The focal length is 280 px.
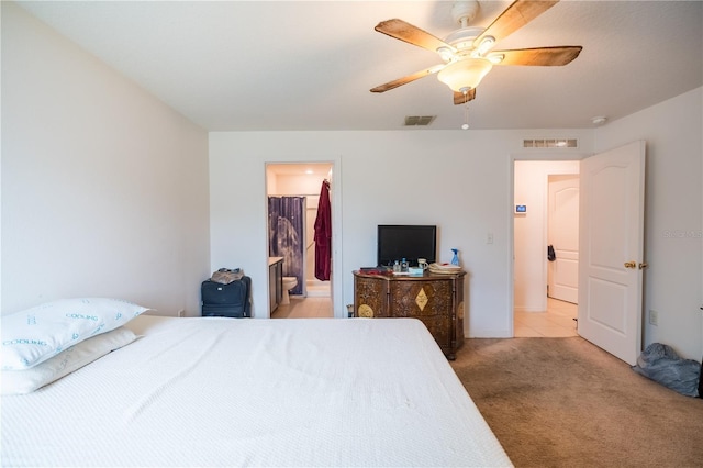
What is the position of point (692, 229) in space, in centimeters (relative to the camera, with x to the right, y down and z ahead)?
(277, -4, 230)

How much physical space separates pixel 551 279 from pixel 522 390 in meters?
3.38

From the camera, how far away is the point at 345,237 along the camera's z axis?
326 centimetres

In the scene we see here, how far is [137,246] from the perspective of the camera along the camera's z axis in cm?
213

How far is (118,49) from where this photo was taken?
1726 mm

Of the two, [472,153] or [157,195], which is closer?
[157,195]

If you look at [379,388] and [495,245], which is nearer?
[379,388]

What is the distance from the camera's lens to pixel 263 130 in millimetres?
3158

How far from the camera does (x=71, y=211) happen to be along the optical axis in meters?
1.62

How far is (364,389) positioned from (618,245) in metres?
3.02

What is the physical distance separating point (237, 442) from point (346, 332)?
2.92ft

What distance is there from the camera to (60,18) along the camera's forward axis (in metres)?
1.46

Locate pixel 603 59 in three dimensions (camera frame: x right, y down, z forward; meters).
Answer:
(1.63, -1.13, 1.84)

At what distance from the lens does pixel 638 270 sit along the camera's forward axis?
2.50 meters

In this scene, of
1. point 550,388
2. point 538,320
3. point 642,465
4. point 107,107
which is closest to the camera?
point 642,465

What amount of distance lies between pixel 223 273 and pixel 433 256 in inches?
90.7

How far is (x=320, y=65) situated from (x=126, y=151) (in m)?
1.50

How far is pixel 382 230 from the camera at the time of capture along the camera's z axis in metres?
3.11

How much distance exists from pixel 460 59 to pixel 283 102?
1591 mm

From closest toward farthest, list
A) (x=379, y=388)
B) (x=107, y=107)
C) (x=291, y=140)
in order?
(x=379, y=388)
(x=107, y=107)
(x=291, y=140)

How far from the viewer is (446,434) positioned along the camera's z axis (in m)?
0.82

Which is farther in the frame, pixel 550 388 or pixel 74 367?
pixel 550 388

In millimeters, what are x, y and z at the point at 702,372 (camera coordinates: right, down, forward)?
(2570, 1017, 2078)
